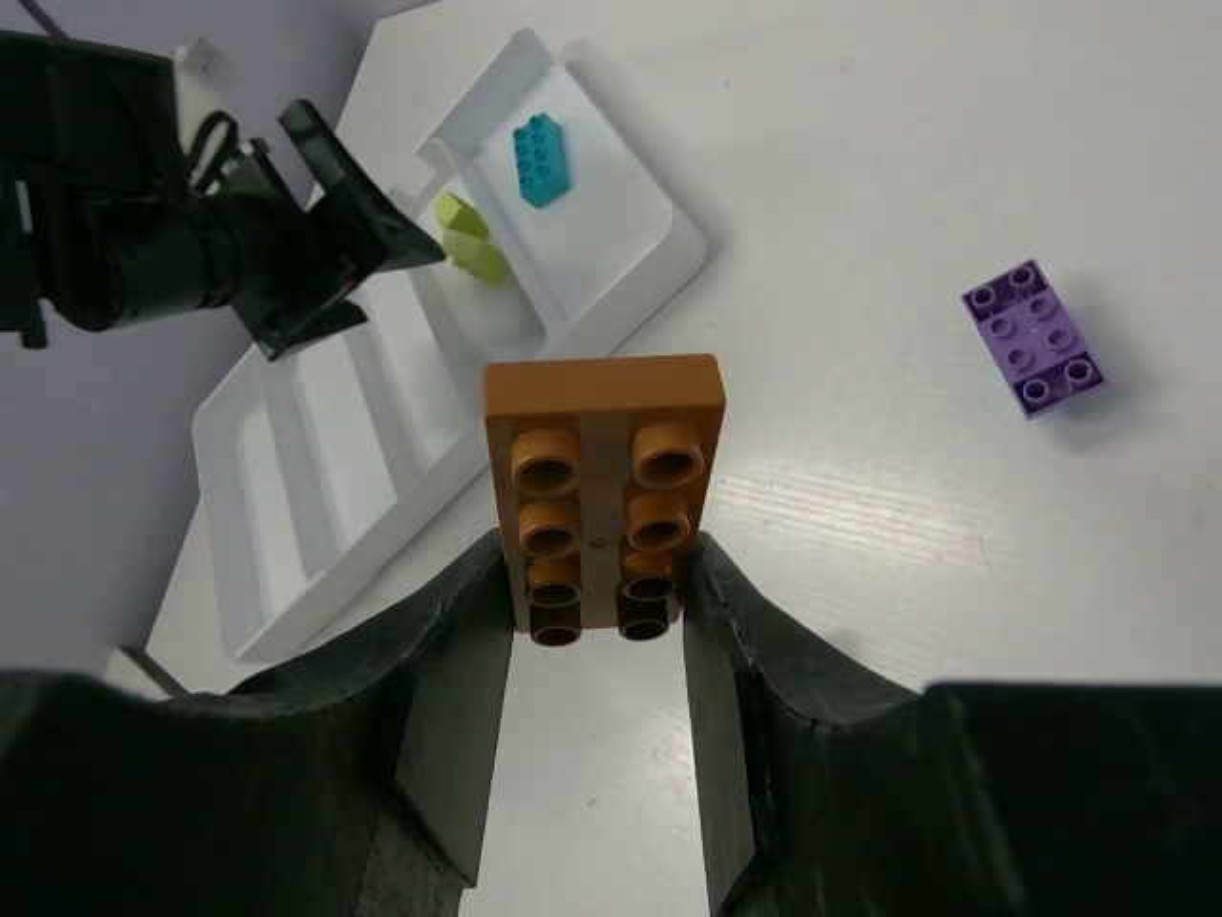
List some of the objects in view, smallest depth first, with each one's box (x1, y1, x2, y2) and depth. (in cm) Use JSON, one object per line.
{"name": "purple toy brick", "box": [962, 260, 1107, 418], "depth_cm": 29.5}
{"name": "teal toy brick", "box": [514, 113, 571, 208], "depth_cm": 53.5}
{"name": "white plastic tray", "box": [193, 31, 705, 663], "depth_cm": 62.8}

